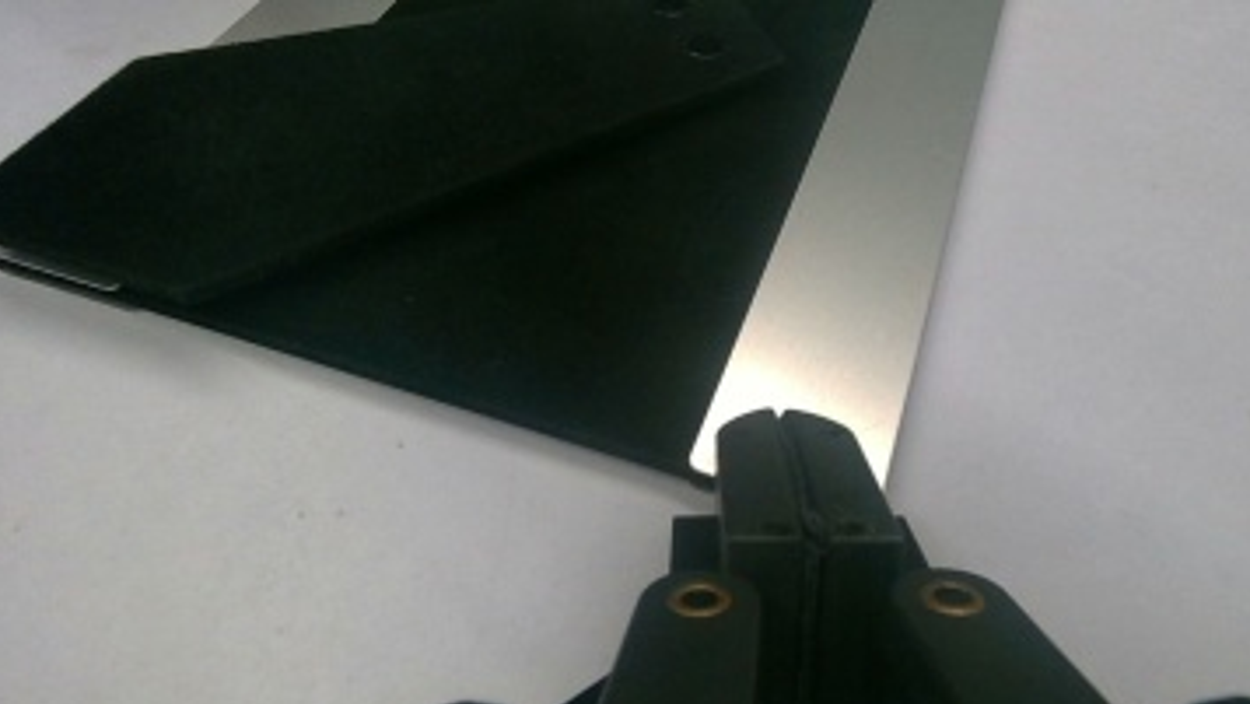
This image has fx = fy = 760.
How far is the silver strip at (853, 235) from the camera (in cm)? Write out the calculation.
Real size ≈ 3.0 cm
Opposite edges: (785, 218), (941, 257)
Size in pixels = √((941 - 785)² + (257 - 218)²) = 161 px
Distance from the camera = focal length × real size / size in pixels = 760 × 3.0 / 161 = 14.2 cm
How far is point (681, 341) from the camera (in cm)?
11.0
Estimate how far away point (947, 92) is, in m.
0.164
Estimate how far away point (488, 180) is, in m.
0.123
